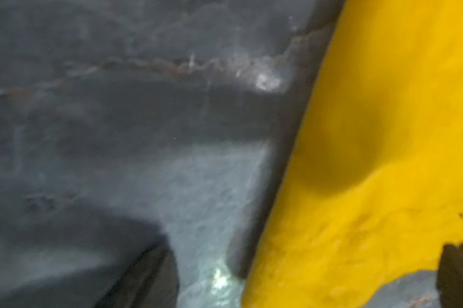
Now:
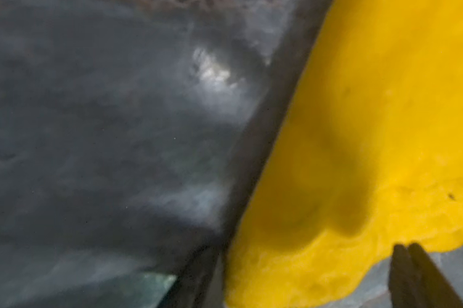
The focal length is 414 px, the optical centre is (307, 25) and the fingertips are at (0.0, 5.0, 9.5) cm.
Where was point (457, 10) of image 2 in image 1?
[445, 48]
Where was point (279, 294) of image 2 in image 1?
[295, 305]
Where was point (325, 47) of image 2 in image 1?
[321, 91]
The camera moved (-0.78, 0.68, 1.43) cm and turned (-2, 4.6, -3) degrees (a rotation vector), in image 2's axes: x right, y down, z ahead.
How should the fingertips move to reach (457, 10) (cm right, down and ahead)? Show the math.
Same point in image 1: (445, 48)
Lens distortion: small
Corrected for the turn = (445, 48) rotated by (2, -4.6, 3) degrees = (408, 39)
Shift in x = 408 - 457 = -49 px
Pixels from centre = 408 - 307 = 101 px
Depth = (focal length * move right - pixels from centre * move ahead) / shift = (414 * (-0.78) - 101 * 1.43) / (-49) = (-322.92 - 144.43) / (-49) = -467.35 / (-49) = 9.5 cm
Right of the camera = (x - centre x) * depth / focal length = (457 - 307) * 9.5 / 414 = 3.4 cm
Down from the camera = (y - centre y) * depth / focal length = (10 - 25) * 9.5 / 414 = -0.3 cm
From the fingertips = (right, down, depth) - fingertips = (3.4, -0.3, 9.5) - (0.0, 5.0, 9.5) = (3.4, -5.3, 0.0) cm
Between the fingers? no
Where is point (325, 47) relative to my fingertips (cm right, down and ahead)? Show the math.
Same point in image 1: (321, 91)
Lens distortion: small
Corrected for the turn = (321, 91) rotated by (2, -4.6, 3) degrees = (285, 76)
Shift in x = 285 - 325 = -40 px
Pixels from centre = 285 - 307 = -22 px
Depth = (focal length * move right - pixels from centre * move ahead) / shift = (414 * (-0.78) - (-22) * 1.43) / (-40) = (-322.92 - (-31.46)) / (-40) = -291.46 / (-40) = 7.3 cm
Right of the camera = (x - centre x) * depth / focal length = (325 - 307) * 7.3 / 414 = 0.3 cm
Down from the camera = (y - centre y) * depth / focal length = (47 - 25) * 7.3 / 414 = 0.4 cm
From the fingertips = (right, down, depth) - fingertips = (0.3, 0.4, 7.3) - (0.0, 5.0, 9.5) = (0.3, -4.6, -2.2) cm
Between the fingers? no
